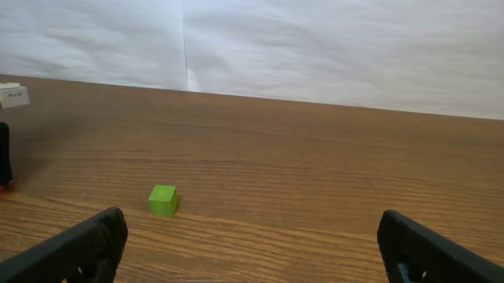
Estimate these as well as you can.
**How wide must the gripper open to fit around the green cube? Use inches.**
Just about 1.3 inches.

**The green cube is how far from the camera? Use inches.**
Looks like 12.0 inches.

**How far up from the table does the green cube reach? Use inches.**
It's 0.9 inches tall.

